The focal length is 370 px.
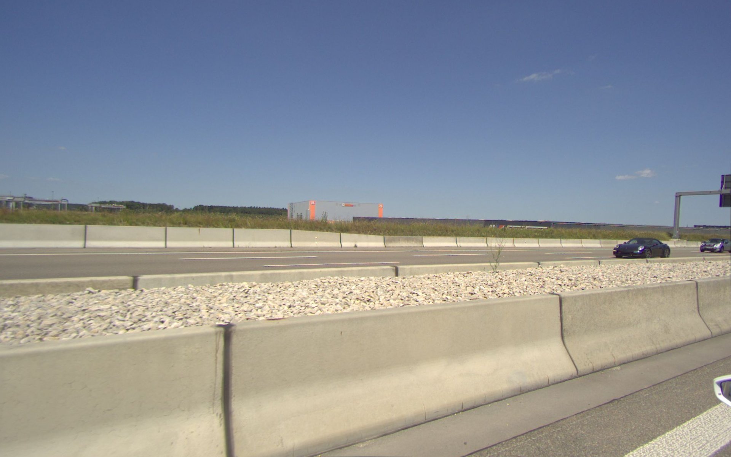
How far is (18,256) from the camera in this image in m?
13.5

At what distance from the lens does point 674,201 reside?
55.0 m

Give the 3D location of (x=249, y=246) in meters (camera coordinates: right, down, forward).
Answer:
(-6.83, 0.85, 21.61)

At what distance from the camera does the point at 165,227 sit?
20464mm

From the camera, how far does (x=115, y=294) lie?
3804mm

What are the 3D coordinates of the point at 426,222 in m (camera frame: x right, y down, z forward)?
(5.27, -0.74, 34.02)

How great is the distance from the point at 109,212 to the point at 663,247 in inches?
1371

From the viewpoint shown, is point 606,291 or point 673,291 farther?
point 673,291

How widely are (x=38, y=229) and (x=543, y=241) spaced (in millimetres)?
37874

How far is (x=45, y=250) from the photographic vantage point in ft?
53.3

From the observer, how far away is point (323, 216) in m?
29.5

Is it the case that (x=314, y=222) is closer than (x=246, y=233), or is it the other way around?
(x=246, y=233)

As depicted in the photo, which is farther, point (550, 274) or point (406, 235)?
point (406, 235)

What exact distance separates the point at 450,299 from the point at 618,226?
58793 millimetres

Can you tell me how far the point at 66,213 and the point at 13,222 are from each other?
3.76 metres

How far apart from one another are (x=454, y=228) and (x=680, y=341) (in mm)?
30276

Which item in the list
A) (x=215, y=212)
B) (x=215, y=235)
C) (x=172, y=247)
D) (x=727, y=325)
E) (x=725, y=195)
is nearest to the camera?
(x=727, y=325)

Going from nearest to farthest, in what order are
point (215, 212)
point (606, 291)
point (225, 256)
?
point (606, 291) → point (225, 256) → point (215, 212)

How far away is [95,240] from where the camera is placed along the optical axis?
18.8 meters

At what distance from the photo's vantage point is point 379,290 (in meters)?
4.19

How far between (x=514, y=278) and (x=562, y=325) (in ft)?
5.20

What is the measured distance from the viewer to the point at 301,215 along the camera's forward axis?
29.6 meters

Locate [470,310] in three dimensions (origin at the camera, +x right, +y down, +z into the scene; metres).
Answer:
(0.95, 0.71, 3.48)
